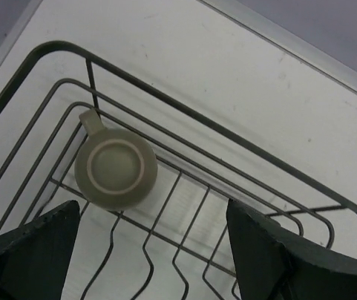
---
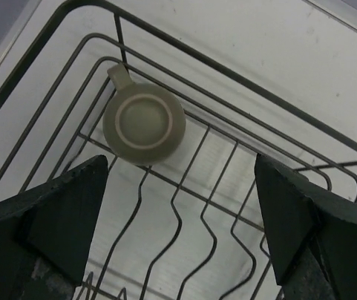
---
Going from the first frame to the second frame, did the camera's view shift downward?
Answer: Yes.
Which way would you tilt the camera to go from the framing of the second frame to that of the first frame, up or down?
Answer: Up.
